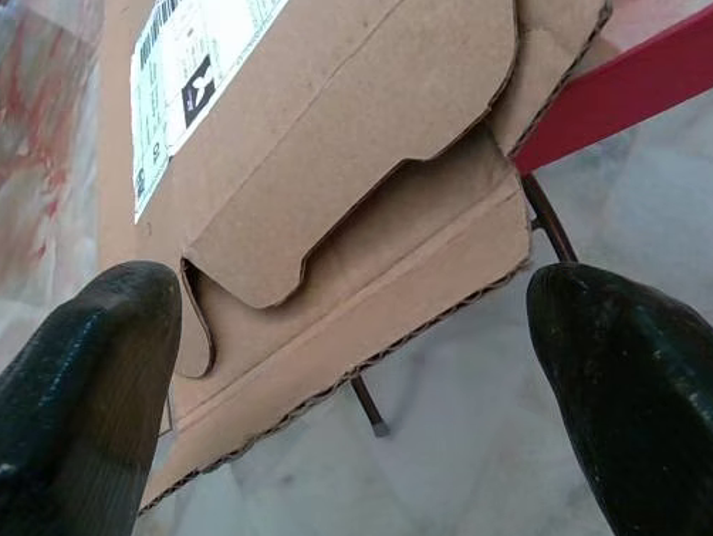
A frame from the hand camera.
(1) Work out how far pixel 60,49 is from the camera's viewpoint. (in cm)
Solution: Approximately 35.7 cm.
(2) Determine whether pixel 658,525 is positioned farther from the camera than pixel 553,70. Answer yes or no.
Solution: no
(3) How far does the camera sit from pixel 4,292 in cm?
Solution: 28.2 cm from the camera.
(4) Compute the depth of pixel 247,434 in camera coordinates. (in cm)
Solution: Pixel 247,434 sits about 12.4 cm away.
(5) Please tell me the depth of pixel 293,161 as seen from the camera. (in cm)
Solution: Maybe 12.7 cm.
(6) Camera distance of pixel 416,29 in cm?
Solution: Close to 10.8 cm.
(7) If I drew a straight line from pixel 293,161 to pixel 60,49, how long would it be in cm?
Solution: The distance is about 30.9 cm.
